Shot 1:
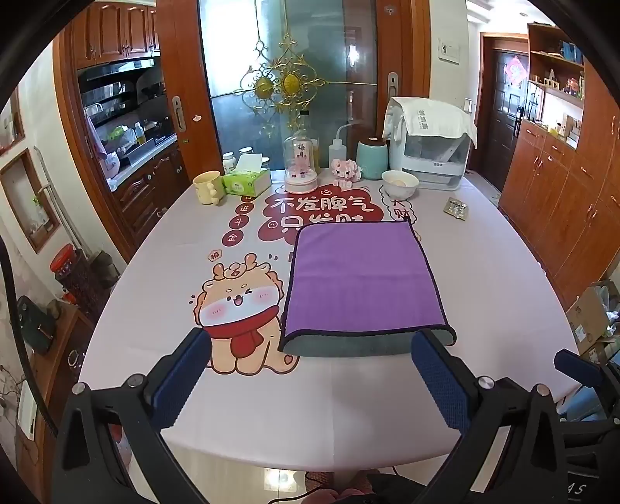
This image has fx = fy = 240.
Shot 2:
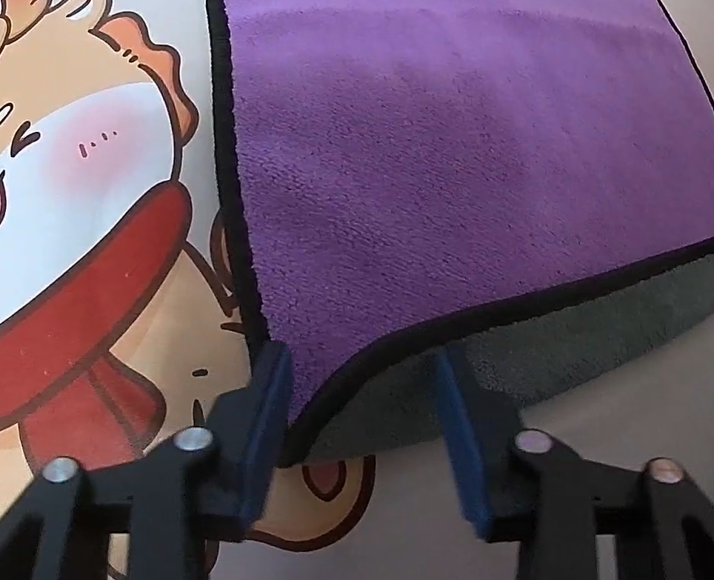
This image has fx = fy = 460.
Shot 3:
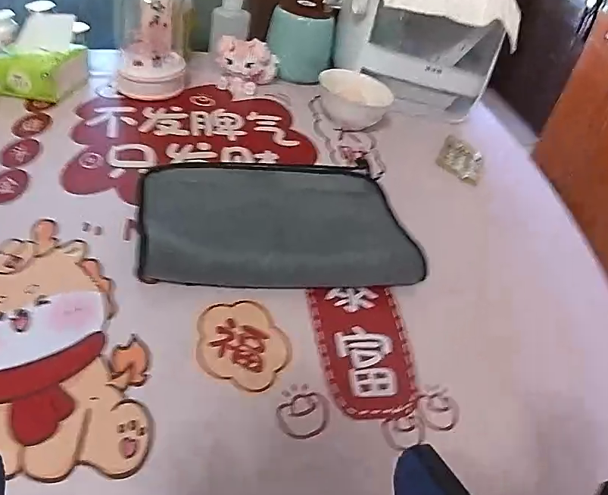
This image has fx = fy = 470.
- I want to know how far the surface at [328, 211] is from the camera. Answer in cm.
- 53.9 centimeters.
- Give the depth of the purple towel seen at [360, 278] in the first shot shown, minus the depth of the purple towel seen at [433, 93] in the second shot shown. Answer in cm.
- 29.4 centimeters.
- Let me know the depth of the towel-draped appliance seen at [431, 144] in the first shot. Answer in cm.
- 60.4 centimeters.
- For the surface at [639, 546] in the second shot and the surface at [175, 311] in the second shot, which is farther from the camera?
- The surface at [175, 311] in the second shot.
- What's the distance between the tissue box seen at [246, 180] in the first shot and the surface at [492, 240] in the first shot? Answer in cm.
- 75.2 centimeters.
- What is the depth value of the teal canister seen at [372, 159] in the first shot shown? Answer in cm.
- 71.3 centimeters.
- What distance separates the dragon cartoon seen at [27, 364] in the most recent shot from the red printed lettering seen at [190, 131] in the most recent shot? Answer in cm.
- 38.6 centimeters.
